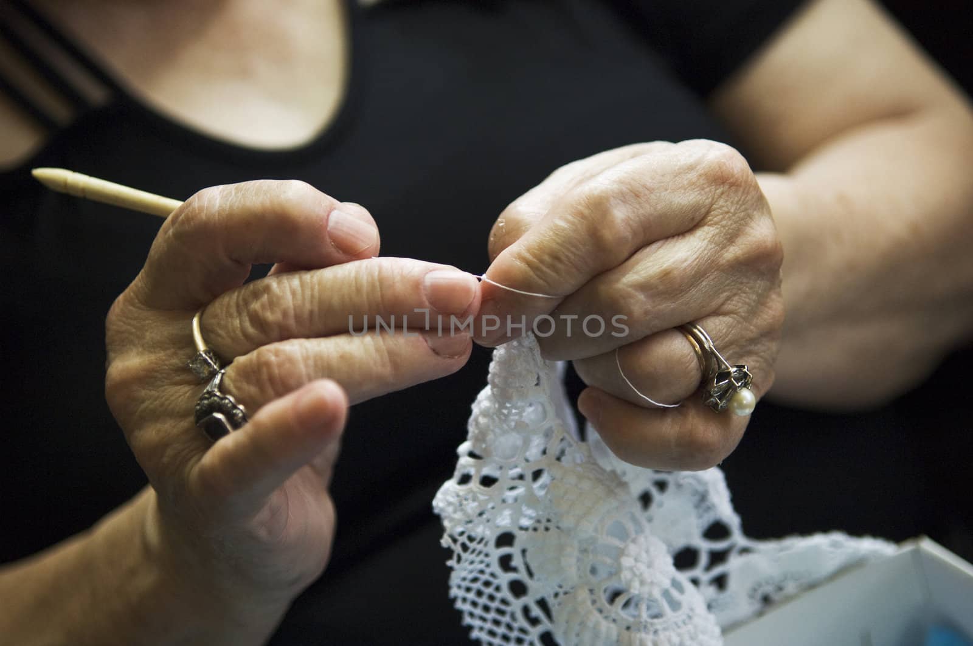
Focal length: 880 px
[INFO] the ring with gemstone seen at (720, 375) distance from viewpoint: 23.6 centimeters
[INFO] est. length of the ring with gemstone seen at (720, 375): 2.9 centimeters
